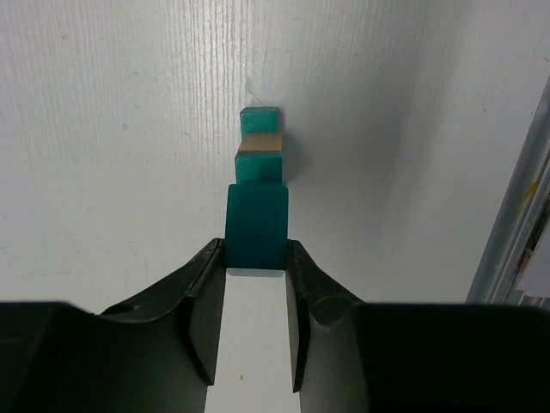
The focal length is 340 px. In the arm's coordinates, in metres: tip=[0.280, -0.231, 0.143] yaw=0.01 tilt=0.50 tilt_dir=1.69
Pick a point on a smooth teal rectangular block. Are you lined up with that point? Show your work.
Smooth teal rectangular block: at (262, 167)
Where the gripper would land: (256, 247)
Error right in the image ≈ -0.001 m
Error up in the image ≈ 0.025 m
Image right, in the arm's axes = (cos(yaw), sin(yaw)) = (cos(0.01), sin(0.01)) = (1.000, 0.010)
Image up, in the arm's axes = (-sin(yaw), cos(yaw)) = (-0.010, 1.000)
Move = error right × image right + error up × image up = -0.001 × (1.000, 0.010) + 0.025 × (-0.010, 1.000) = (-0.001, 0.025) m
Goal = tip + move = (0.280, -0.231) + (-0.001, 0.025) = (0.279, -0.206) m
Distance to move = √((-0.001)² + 0.025²) = 0.025 m
Lined up (within 0.02 m)? 0.025 ≥ 0.02, so no
